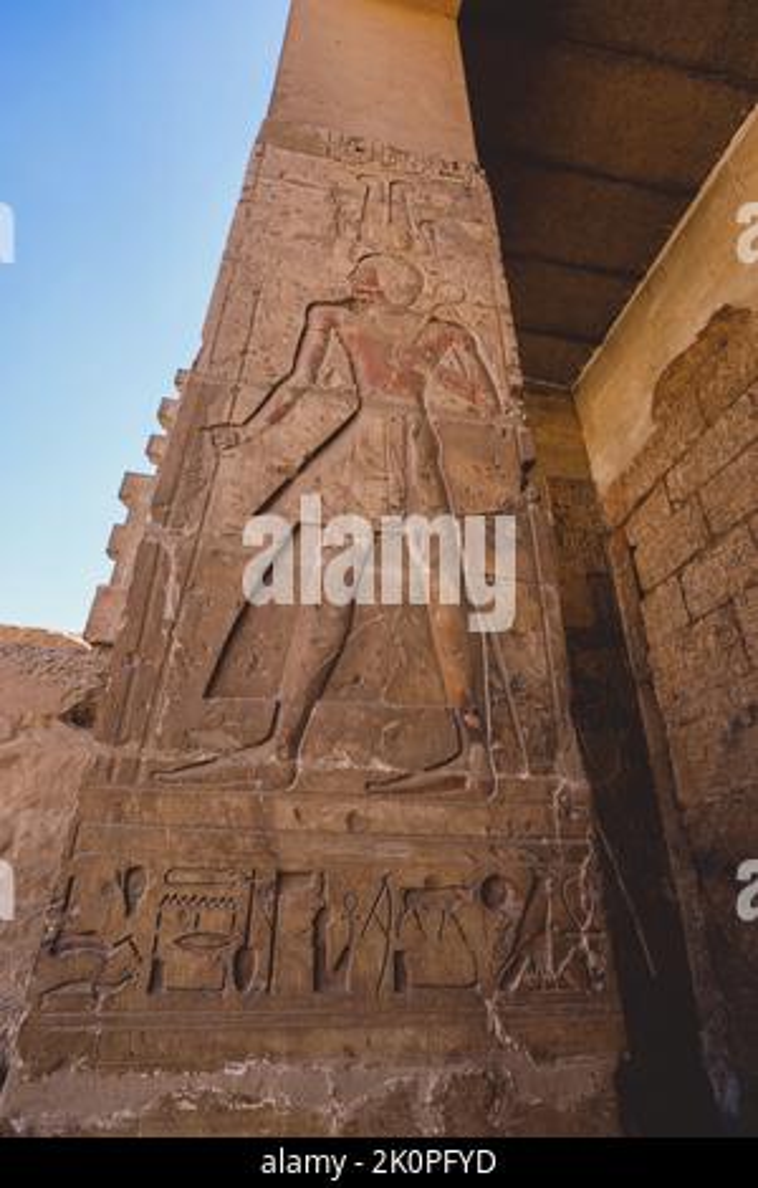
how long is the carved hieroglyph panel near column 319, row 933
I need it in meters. It's about 1.20 m long.
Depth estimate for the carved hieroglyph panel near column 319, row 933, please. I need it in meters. Depth: 1.65 m.
